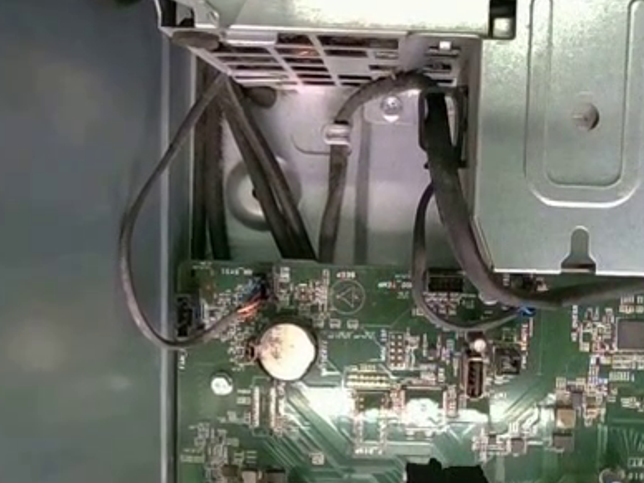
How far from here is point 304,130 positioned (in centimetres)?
24.5

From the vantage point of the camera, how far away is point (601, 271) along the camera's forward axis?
14.2cm

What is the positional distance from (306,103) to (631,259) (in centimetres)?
13.9

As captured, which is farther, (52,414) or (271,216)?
(271,216)

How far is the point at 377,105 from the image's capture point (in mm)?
234

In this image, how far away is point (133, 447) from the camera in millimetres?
213

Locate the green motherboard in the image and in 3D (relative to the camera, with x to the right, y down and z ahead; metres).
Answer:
(372, 309), at (0.018, 0.024, 0.231)

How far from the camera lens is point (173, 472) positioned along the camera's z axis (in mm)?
243

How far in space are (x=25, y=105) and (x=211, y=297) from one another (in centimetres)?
10.5

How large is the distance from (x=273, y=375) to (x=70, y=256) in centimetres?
8.8

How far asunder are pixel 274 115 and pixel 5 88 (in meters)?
0.12

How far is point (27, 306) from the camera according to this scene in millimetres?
150

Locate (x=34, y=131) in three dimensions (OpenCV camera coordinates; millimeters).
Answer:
(-62, -24, 150)

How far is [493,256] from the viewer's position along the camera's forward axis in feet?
0.47

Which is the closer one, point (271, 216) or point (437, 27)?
point (437, 27)

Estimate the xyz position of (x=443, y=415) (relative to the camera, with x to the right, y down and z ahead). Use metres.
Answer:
(0.044, 0.062, 0.231)

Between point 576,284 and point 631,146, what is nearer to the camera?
point 631,146

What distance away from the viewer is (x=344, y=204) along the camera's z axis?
0.24m
